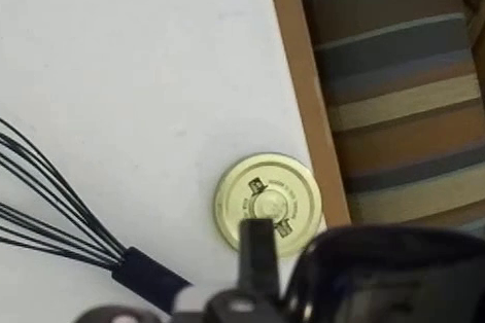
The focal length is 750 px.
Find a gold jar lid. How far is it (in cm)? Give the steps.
Pixel: (269, 185)
Edge pixels: (215, 195), (321, 212)
Size in the image = √((321 − 215)² + (212 − 195)²) = 107 px
Actual size ≈ 6.7 cm
Depth = focal length × actual size / size in the image = 750 × 6.7 / 107 = 47.0 cm
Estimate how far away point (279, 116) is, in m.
0.470
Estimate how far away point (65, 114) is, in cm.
44.3
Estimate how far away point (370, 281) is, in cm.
15.1
